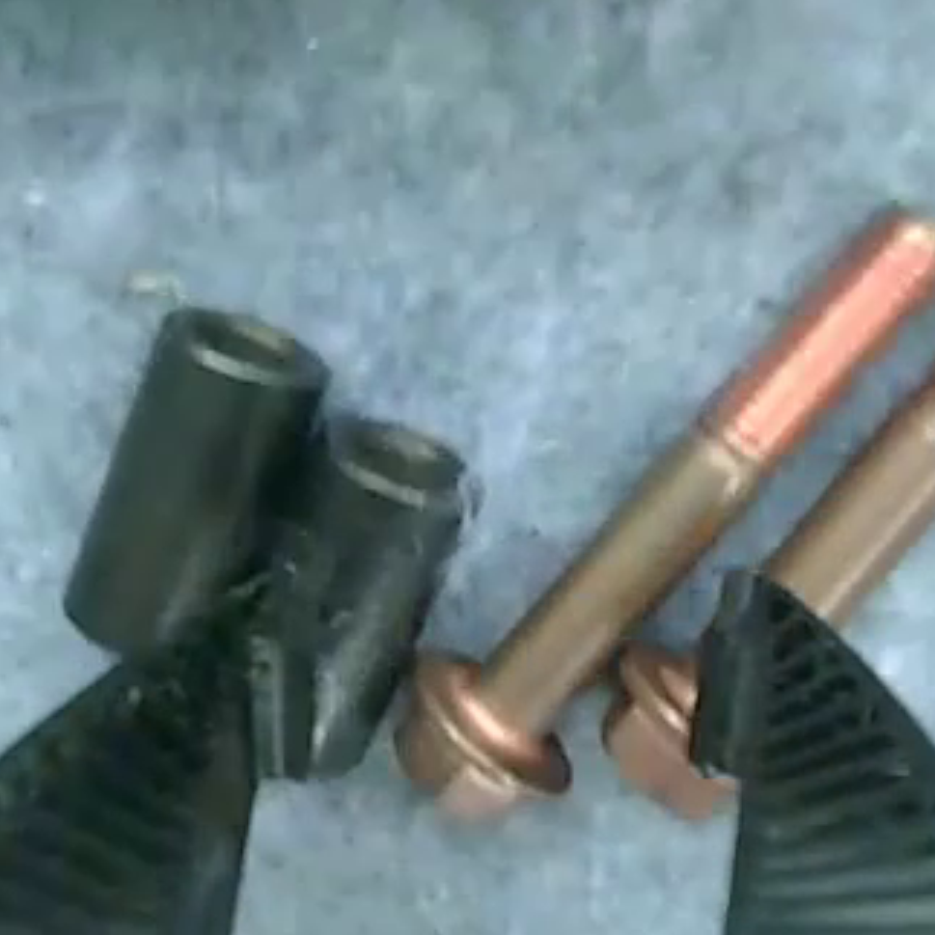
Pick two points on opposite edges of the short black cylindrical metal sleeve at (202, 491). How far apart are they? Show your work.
Real span ≈ 1.7 cm
Opposite edges: (111, 458), (274, 517)
Span in pixels = √((274 − 111)² + (517 − 458)²) = 173 px
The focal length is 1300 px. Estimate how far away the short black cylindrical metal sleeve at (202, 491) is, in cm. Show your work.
Depth = focal length × real span / span in pixels = 1300 × 1.7 / 173 = 12.8 cm
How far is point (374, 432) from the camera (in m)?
0.13
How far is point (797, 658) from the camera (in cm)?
11.1
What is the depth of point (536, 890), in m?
0.15
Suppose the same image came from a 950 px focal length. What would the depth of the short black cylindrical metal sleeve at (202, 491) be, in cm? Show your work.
Depth = focal length × real span / span in pixels = 950 × 1.7 / 173 = 9.3 cm
